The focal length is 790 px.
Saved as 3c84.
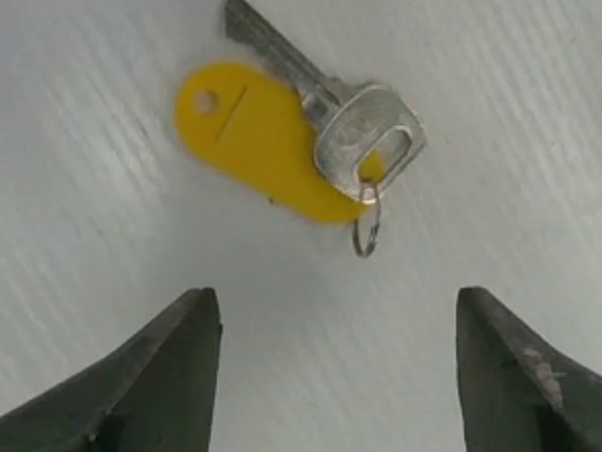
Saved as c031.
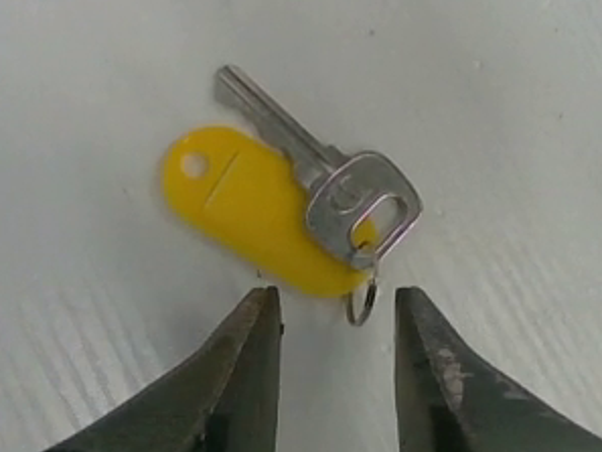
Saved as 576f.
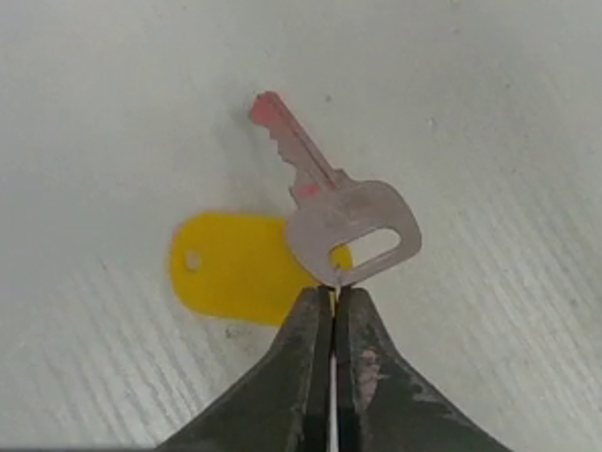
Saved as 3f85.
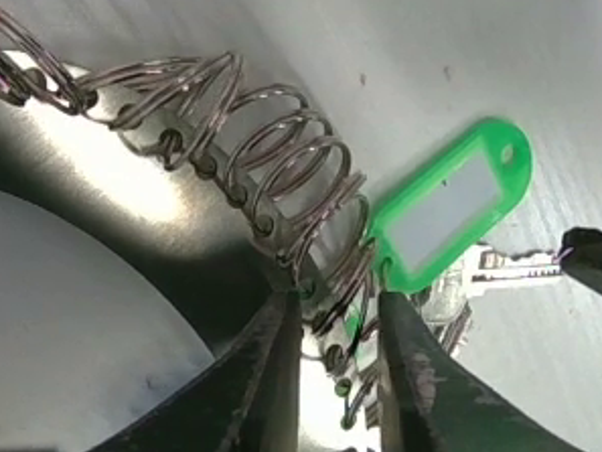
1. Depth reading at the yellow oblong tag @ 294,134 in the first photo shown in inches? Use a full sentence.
The estimated depth of the yellow oblong tag @ 294,134 in the first photo shown from the camera is 6.8 inches.
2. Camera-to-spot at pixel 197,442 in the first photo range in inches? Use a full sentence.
The spot at pixel 197,442 in the first photo has a depth from the camera of 5.1 inches.
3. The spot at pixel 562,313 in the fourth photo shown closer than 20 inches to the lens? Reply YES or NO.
YES
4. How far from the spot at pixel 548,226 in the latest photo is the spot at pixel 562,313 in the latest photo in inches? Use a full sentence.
A string stretched from the spot at pixel 562,313 in the latest photo to the spot at pixel 548,226 in the latest photo would measure 1.1 inches.
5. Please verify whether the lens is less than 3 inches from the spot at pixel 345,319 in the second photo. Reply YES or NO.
NO
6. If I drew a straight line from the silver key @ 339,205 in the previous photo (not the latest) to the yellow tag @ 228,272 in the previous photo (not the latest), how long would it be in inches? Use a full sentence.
distance from the silver key @ 339,205 in the previous photo (not the latest) to the yellow tag @ 228,272 in the previous photo (not the latest) is roughly 1.5 inches
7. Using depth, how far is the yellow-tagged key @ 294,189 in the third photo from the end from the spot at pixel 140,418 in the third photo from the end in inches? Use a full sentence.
A string stretched from the yellow-tagged key @ 294,189 in the third photo from the end to the spot at pixel 140,418 in the third photo from the end would measure 3.3 inches.
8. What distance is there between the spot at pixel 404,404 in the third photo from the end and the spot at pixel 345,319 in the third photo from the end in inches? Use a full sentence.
The actual distance between the spot at pixel 404,404 in the third photo from the end and the spot at pixel 345,319 in the third photo from the end is close to 1.9 inches.
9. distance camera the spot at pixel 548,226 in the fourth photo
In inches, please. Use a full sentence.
The spot at pixel 548,226 in the fourth photo is at a depth of 7.5 inches.
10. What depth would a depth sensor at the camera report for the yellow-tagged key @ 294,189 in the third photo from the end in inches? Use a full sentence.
The camera is separated from the yellow-tagged key @ 294,189 in the third photo from the end by 6.6 inches.
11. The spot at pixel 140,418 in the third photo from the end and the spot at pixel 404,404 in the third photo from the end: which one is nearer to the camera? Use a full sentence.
Between the spot at pixel 404,404 in the third photo from the end and the spot at pixel 140,418 in the third photo from the end, the nearer to the camera turns out to be the spot at pixel 140,418 in the third photo from the end.
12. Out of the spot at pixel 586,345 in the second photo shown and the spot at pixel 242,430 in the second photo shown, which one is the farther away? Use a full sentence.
Of the spot at pixel 586,345 in the second photo shown and the spot at pixel 242,430 in the second photo shown, the camera is farther from the spot at pixel 586,345 in the second photo shown.
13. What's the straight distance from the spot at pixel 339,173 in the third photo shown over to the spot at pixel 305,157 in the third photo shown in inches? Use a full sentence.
The distance from the spot at pixel 339,173 in the third photo shown to the spot at pixel 305,157 in the third photo shown is 0.4 inches.
